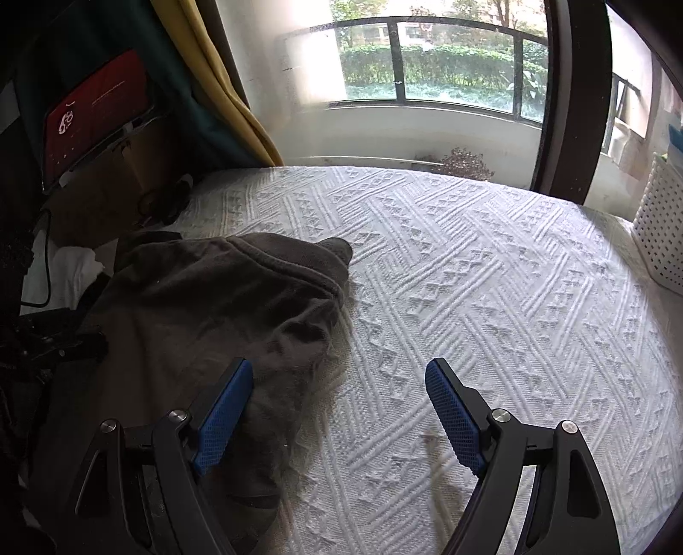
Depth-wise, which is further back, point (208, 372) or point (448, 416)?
point (208, 372)
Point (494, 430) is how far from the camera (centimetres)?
about 6.5 centimeters
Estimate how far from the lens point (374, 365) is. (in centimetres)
about 14.1 centimeters
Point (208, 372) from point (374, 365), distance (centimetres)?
about 8.9 centimeters
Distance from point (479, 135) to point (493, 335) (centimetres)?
about 161.8 centimeters
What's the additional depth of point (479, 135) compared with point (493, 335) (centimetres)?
about 105.9 centimeters
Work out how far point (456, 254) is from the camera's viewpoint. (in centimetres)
about 18.1 centimeters
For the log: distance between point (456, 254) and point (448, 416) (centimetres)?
about 13.0 centimeters
